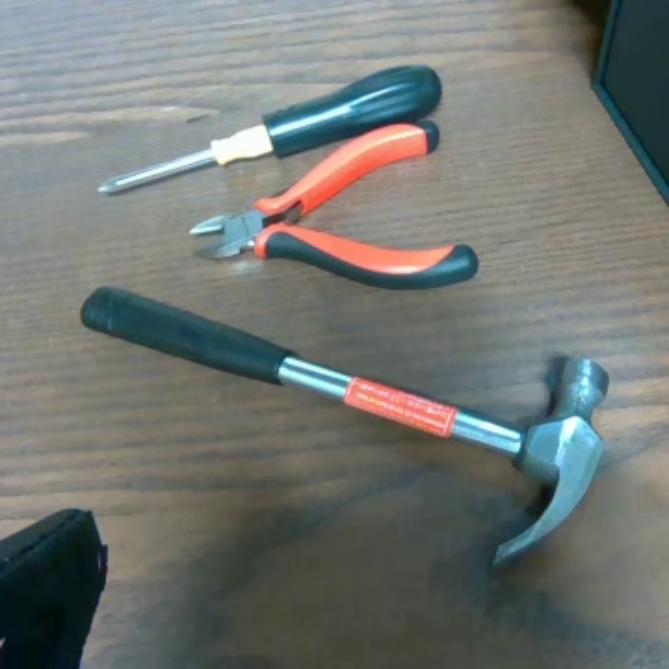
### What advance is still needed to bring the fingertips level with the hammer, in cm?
7.0

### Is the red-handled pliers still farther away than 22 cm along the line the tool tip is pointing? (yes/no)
no

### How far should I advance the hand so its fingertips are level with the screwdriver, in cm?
19.8

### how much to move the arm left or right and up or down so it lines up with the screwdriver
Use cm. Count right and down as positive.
(-0.5, -5.0)

